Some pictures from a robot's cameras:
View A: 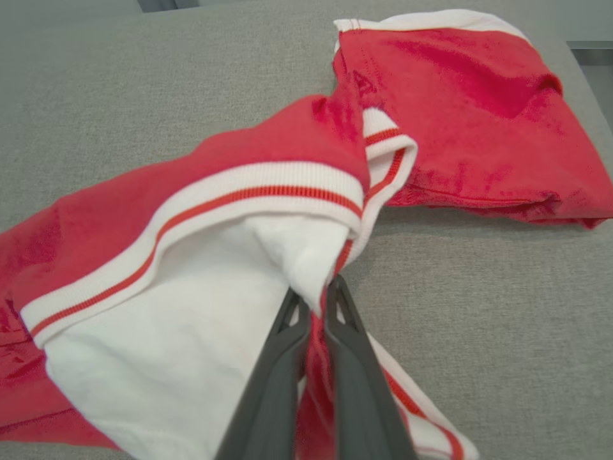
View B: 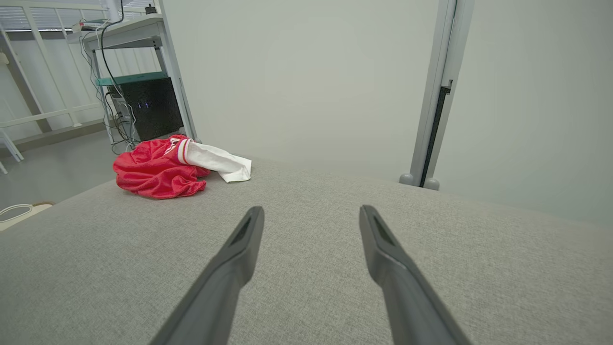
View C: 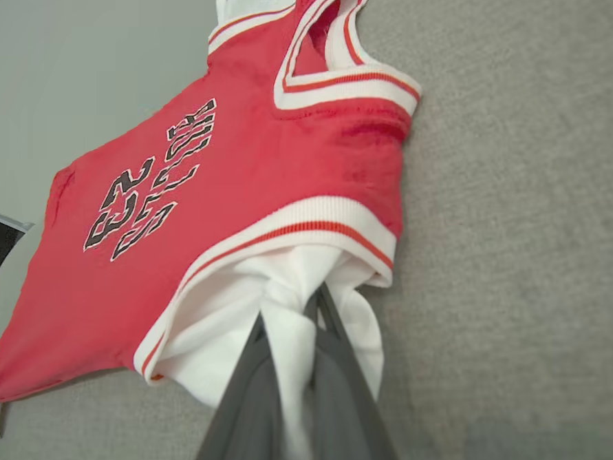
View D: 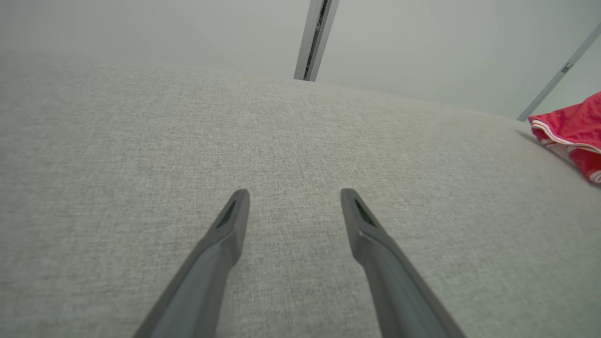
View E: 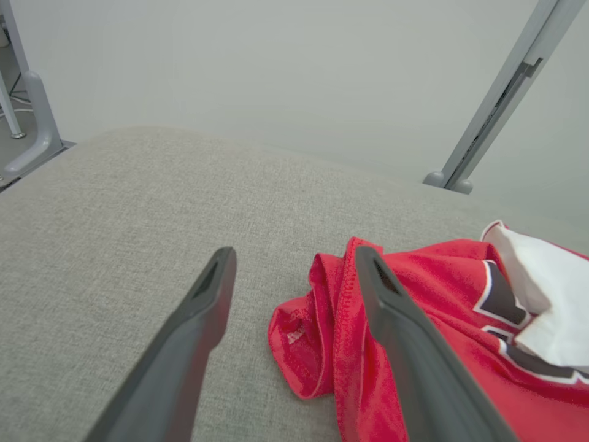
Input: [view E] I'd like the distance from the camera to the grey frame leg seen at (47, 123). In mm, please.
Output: 793 mm or so.
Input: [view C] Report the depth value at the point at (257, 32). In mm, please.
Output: 255 mm or so.
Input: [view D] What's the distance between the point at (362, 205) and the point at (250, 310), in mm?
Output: The distance is about 59 mm.
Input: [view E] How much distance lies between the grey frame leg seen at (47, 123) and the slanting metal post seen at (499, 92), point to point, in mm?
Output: Best guess: 1071 mm.
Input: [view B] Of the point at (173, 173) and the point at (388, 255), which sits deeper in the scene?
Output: the point at (173, 173)
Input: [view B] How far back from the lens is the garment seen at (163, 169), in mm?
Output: The camera is 392 mm from the garment seen at (163, 169).
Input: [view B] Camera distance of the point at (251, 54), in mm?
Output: Estimated at 798 mm.
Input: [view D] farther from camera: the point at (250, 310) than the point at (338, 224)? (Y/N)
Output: N
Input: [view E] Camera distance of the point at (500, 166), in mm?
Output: 674 mm or so.
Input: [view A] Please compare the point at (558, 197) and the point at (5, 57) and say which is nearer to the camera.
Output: The point at (558, 197), by the look of it.
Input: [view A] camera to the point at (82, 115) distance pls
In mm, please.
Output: Around 266 mm.
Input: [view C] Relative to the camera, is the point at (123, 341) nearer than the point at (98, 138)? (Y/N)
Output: Y
